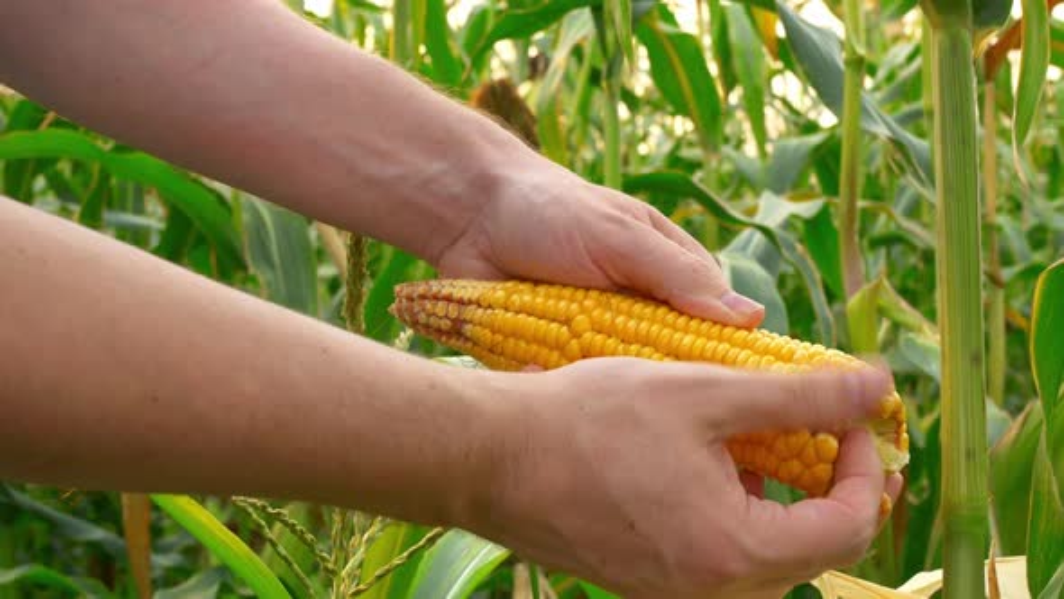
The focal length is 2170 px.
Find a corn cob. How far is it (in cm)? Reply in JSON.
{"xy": [648, 338], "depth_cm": 78.1}
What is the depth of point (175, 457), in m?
0.605
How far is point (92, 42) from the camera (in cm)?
84.3
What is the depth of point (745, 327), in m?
0.791
